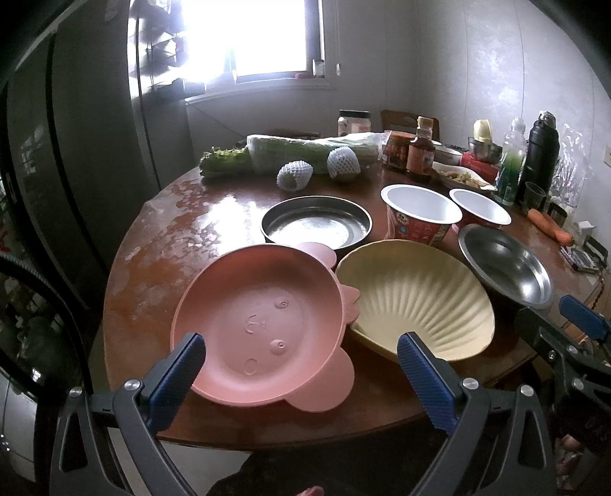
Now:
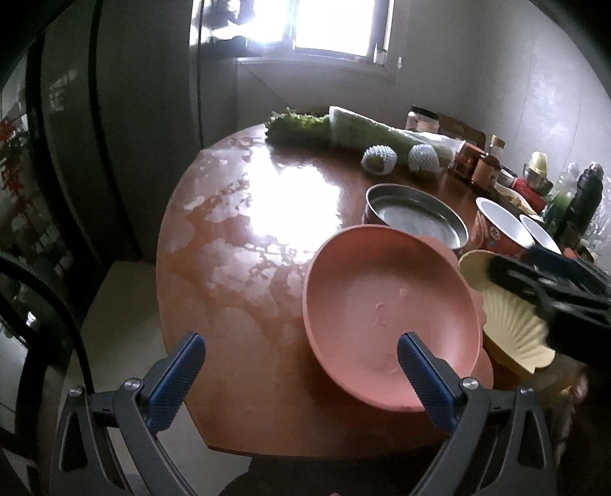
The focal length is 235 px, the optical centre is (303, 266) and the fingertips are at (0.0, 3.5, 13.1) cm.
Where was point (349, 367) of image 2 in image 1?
[209, 376]
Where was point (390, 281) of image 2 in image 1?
[266, 293]
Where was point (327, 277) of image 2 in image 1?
[203, 301]
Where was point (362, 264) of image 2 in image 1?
[241, 282]
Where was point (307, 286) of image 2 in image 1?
[178, 313]
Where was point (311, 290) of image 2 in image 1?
[183, 315]
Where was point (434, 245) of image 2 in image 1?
[311, 250]
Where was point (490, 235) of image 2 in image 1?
[399, 221]
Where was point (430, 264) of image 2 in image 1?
[304, 269]
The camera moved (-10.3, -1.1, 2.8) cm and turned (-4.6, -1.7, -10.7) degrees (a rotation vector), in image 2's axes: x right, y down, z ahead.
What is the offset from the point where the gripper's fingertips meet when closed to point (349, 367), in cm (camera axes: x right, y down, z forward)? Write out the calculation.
In image 1: (209, 376)
Lens distortion: too large to triangulate
Depth ≈ 13.1 cm
Right of the camera ≈ 2.8 cm
Down from the camera ≈ 6.1 cm
From the fingertips = (right, down, depth) − fingertips = (2.8, 6.1, 13.1) − (0.0, 3.5, 13.1) = (2.8, 2.6, 0.0) cm
Between the fingers? no
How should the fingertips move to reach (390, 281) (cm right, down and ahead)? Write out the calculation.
In image 1: (266, 293)
Lens distortion: small
With the camera's turn undone = (266, 293) rotated by (4.6, 1.7, 10.7) degrees = (271, 267)
Shift in x = 271 − 390 = -119 px
Pixels from centre = 271 − 303 = -32 px
Depth = (focal length × move right − pixels from centre × move ahead) / shift = (235 × (-10.3) − (-32) × 2.8) / (-119) = (-2420.5 − (-89.6)) / (-119) = -2330.9 / (-119) = 19.6 cm
Right of the camera ≈ 7.6 cm
Down from the camera ≈ 1.4 cm
From the fingertips = (right, down, depth) − fingertips = (7.6, 1.4, 19.6) − (0.0, 3.5, 13.1) = (7.6, -2.1, 6.5) cm
Between the fingers? no
